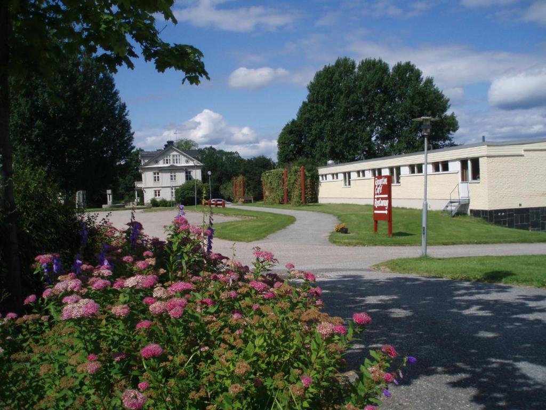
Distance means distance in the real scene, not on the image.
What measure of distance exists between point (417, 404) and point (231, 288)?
1.78 meters

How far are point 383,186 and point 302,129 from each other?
44.0m

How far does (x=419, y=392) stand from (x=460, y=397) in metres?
0.33

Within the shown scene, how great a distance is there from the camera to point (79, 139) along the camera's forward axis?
2898cm

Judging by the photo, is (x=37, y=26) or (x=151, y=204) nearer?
(x=37, y=26)

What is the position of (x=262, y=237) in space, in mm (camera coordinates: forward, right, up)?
(20969, -432, -1363)

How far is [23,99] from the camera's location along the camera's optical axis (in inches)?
1034

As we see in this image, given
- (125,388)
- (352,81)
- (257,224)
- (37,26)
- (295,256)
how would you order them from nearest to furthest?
(125,388)
(37,26)
(295,256)
(257,224)
(352,81)

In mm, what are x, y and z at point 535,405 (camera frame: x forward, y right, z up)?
(4035, 2096, -1606)

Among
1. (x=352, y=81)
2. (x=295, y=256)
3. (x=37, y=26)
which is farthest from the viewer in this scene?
(x=352, y=81)

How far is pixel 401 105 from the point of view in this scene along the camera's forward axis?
58.9 m

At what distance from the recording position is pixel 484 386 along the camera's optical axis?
440 cm

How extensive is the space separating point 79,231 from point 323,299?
4.01 m

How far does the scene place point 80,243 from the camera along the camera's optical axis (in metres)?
6.20

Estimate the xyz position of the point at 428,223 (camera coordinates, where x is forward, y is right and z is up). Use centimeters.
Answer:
(2420, 748, -91)

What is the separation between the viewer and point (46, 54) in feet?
16.8

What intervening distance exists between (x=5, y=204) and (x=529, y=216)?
28670 millimetres

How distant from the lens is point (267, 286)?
365 centimetres

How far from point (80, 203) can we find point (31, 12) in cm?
243

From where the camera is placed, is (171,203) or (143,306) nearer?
(143,306)

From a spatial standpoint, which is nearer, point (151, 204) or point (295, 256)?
point (295, 256)

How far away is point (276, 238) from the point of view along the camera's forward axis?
67.8ft

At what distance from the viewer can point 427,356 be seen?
5.18 m
